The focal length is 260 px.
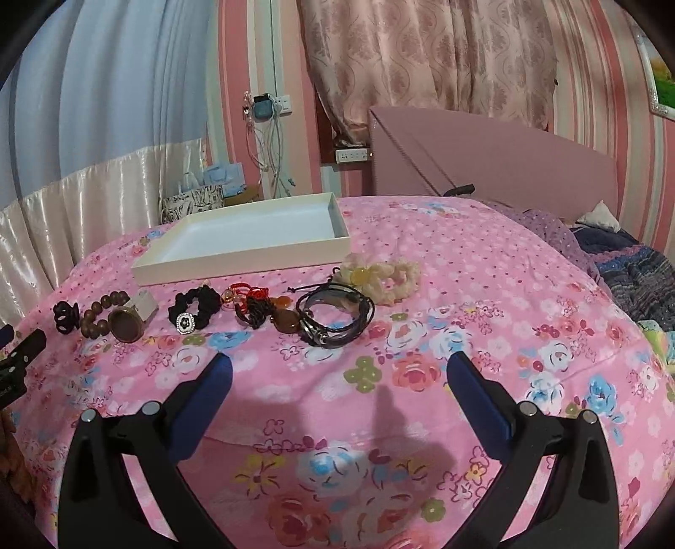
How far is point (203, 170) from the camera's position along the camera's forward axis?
1.081m

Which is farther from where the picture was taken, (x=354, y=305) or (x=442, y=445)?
(x=354, y=305)

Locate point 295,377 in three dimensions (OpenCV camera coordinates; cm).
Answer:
(-3.2, 7.5, 18.3)

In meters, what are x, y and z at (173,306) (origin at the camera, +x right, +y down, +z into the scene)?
(-0.187, 0.033, 0.251)

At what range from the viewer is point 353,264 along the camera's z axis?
0.903 feet

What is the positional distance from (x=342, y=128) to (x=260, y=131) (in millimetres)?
380

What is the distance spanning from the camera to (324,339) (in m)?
0.203

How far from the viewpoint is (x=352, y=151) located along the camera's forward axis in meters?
1.071

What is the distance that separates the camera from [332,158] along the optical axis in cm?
112.1

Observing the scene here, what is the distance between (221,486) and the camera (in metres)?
0.106

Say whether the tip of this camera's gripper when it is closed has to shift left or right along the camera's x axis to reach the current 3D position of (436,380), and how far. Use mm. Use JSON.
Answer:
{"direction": "right", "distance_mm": 69}

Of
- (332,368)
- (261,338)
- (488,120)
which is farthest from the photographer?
(488,120)

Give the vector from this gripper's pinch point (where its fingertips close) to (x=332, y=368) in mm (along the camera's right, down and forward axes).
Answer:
(-6, 32, 58)

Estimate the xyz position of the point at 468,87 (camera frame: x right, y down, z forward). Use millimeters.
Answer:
(637, -927, 899)

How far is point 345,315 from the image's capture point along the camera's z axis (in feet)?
0.796

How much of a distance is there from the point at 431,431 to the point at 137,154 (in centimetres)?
91.4

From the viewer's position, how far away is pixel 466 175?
3.407 ft

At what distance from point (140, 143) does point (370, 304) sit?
82.4 centimetres

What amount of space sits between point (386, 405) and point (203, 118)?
53.33 inches

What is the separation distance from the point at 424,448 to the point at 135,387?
0.769ft

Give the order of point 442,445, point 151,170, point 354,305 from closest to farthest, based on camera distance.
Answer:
point 442,445 → point 354,305 → point 151,170

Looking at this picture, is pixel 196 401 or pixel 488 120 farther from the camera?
pixel 488 120

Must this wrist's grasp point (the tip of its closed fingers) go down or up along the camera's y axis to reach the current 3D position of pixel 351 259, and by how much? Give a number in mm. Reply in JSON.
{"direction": "up", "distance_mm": 56}

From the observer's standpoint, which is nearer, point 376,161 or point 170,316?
point 170,316

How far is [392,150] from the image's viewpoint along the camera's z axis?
3.285 feet

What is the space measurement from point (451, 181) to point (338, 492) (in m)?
1.207

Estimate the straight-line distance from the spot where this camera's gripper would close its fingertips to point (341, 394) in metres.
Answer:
0.055
